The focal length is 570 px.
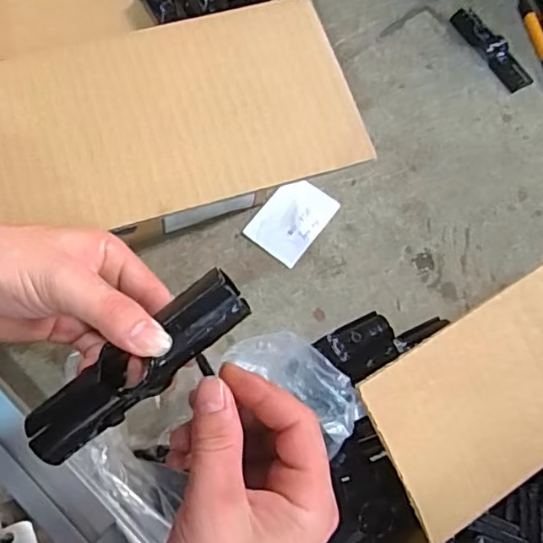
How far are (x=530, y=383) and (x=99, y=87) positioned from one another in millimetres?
365

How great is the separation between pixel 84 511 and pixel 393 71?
0.603 metres

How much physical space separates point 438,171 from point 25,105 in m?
0.480

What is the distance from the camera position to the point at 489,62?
2.380 feet

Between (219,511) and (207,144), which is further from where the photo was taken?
(207,144)

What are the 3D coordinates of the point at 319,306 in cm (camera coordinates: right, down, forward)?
(5.0, 3.6, 60.7)

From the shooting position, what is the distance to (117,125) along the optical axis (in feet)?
1.147

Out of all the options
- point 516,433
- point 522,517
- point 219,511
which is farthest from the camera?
point 522,517

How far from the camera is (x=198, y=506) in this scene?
240mm

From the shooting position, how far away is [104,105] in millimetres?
354

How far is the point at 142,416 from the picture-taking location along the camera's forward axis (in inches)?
21.49

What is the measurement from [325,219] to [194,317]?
1.249ft

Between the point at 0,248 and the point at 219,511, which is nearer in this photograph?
the point at 219,511

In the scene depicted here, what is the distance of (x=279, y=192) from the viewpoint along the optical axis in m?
0.642

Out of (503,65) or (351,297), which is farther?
(503,65)

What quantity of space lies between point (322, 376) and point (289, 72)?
212mm

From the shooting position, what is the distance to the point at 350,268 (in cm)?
62.7

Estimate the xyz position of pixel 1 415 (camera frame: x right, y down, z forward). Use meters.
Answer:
(-0.197, 0.105, 0.403)

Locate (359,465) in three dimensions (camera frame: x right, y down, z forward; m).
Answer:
(0.072, 0.161, 0.482)

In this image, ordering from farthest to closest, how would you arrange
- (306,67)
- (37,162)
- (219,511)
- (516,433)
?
(516,433)
(306,67)
(37,162)
(219,511)

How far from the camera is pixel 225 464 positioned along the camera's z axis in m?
0.251

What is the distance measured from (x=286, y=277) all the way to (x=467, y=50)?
386 mm

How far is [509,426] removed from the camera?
420 millimetres
